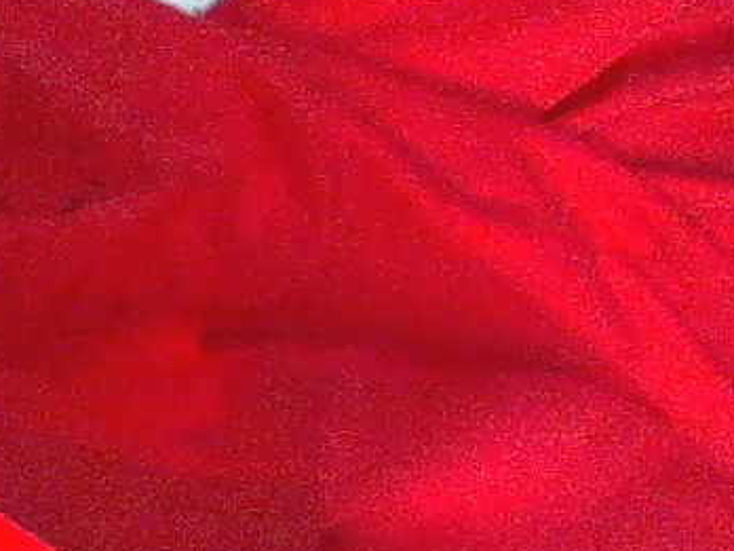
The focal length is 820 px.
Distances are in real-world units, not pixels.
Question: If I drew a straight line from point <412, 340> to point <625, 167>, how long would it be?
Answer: About 0.105 m

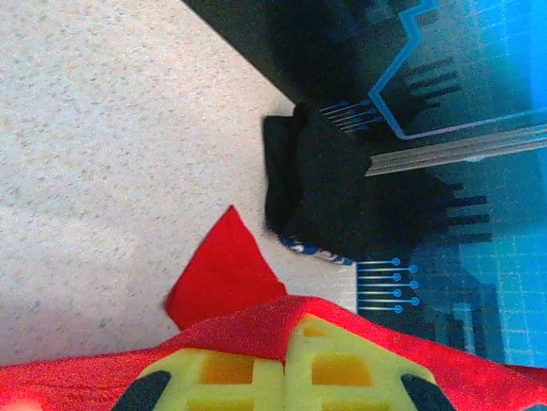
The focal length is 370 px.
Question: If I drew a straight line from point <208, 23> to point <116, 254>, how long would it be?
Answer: About 0.360 m

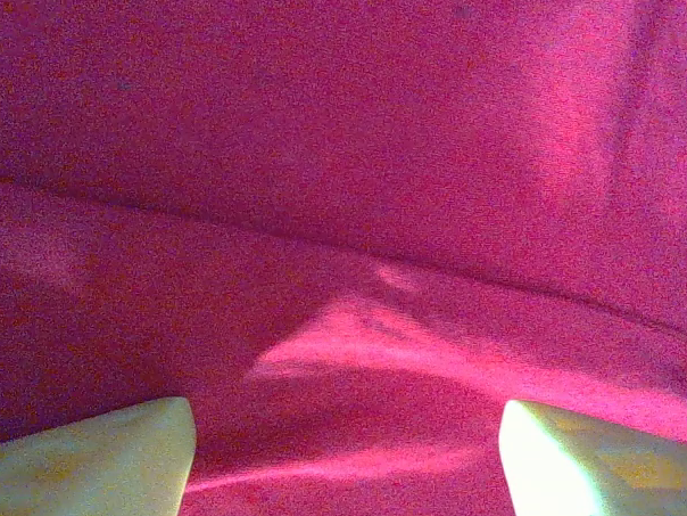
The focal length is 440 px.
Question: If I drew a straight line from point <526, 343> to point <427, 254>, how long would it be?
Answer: About 0.049 m

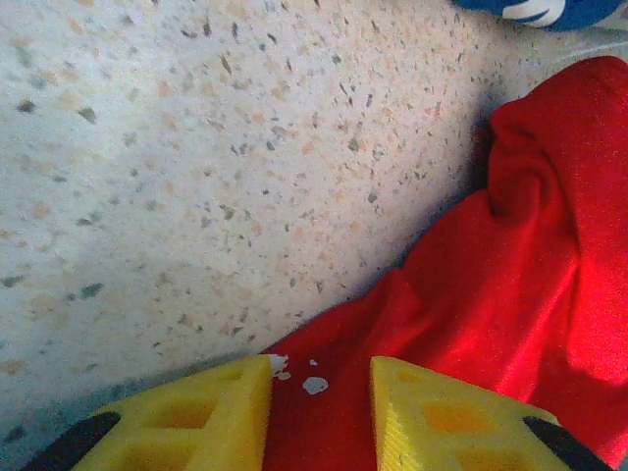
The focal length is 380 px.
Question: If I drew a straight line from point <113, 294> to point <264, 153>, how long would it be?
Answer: About 0.043 m

